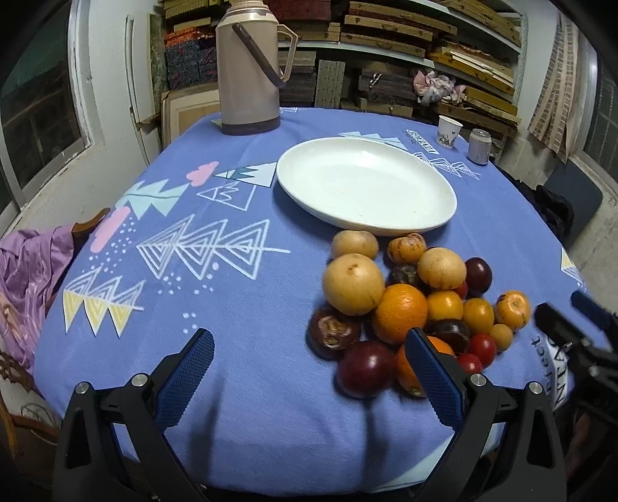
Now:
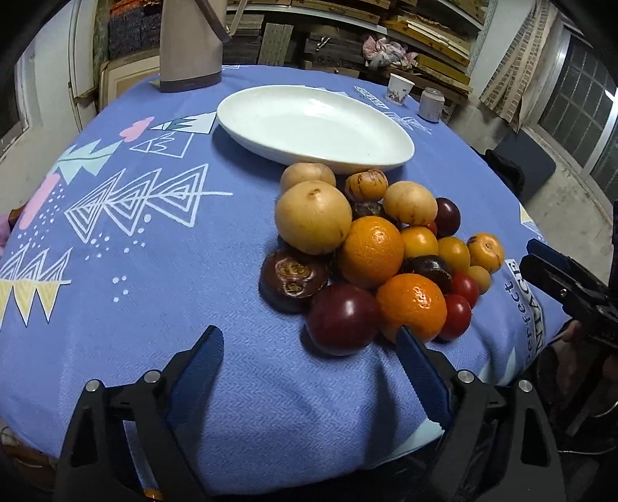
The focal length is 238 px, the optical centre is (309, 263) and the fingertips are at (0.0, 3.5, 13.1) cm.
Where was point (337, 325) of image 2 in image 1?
[360, 374]
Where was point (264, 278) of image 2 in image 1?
[310, 330]
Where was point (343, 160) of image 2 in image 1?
[387, 227]
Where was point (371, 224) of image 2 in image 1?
[400, 293]
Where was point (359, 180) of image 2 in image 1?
[398, 245]
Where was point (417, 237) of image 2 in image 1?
[444, 300]
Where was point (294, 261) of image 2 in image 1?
[335, 319]
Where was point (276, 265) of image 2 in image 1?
[319, 322]
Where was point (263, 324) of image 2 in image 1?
[303, 365]
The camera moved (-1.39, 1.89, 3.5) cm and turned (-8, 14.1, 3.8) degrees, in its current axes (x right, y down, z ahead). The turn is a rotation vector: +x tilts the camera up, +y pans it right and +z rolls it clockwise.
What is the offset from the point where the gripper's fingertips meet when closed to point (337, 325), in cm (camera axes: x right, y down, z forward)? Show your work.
Match in image 1: (360, 374)
Lens distortion: too large to triangulate
Depth ≈ 11.1 cm
Right of the camera = (x - centre x) × depth / focal length = (337 - 309) × 11.1 / 238 = 1.3 cm
Down from the camera = (y - centre y) × depth / focal length = (325 - 263) × 11.1 / 238 = 2.9 cm
Offset = (right, down, depth) - fingertips = (1.3, 2.9, 11.1) - (0.0, 3.5, 13.1) = (1.3, -0.6, -2.0) cm
Would closing now pinch that exact spot? yes
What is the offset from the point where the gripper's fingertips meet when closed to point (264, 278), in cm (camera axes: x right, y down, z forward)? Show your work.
Match in image 1: (310, 330)
Lens distortion: too large to triangulate
Depth ≈ 13.8 cm
Right of the camera = (x - centre x) × depth / focal length = (264 - 309) × 13.8 / 238 = -2.6 cm
Down from the camera = (y - centre y) × depth / focal length = (278 - 263) × 13.8 / 238 = 0.9 cm
Offset = (right, down, depth) - fingertips = (-2.6, 0.9, 13.8) - (0.0, 3.5, 13.1) = (-2.6, -2.6, 0.7) cm
Would closing now pinch that exact spot? no
